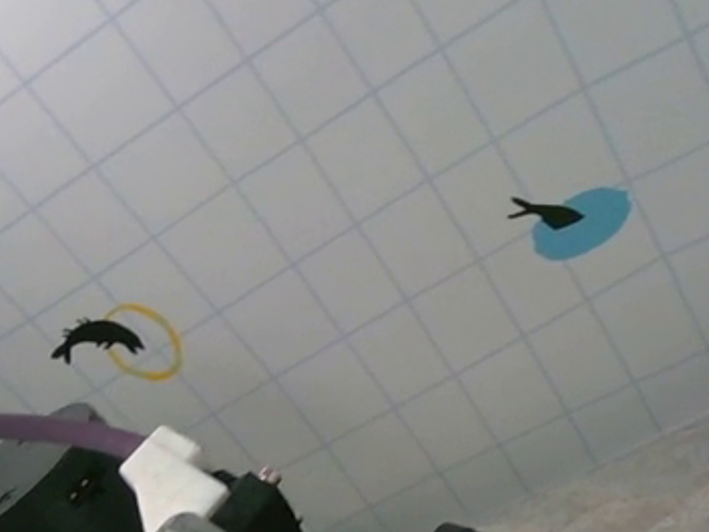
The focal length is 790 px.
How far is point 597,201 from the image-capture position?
2.148 feet

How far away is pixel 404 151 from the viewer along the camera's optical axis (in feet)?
2.096

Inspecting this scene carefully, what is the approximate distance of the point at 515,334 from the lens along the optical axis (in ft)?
2.295

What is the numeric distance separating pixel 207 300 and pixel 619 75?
37.8 centimetres

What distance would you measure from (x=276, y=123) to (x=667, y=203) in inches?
12.78

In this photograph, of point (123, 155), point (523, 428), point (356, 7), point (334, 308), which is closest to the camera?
point (356, 7)

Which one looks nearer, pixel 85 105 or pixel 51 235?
pixel 85 105

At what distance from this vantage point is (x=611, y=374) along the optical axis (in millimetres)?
715

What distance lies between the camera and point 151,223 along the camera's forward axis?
66.0 cm

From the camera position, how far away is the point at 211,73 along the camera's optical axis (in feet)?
2.017

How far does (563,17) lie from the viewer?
0.603 meters

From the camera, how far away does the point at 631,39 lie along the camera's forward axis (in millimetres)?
608

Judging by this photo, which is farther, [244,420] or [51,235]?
[244,420]

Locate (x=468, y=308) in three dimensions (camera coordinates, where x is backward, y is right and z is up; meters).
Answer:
(-0.690, 0.100, -0.038)

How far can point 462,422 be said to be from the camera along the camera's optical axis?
2.403 feet

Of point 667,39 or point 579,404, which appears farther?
point 579,404

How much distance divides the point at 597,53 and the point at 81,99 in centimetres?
39.5

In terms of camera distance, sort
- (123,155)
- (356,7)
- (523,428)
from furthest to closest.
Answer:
(523,428), (123,155), (356,7)

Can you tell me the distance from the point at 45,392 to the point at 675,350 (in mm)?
580

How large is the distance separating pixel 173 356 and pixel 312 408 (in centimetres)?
13.6

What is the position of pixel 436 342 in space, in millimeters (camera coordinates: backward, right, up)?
(-701, 73, -69)

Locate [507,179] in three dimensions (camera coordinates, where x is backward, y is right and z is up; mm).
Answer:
(-648, 123, 68)

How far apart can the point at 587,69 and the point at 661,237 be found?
0.157 m
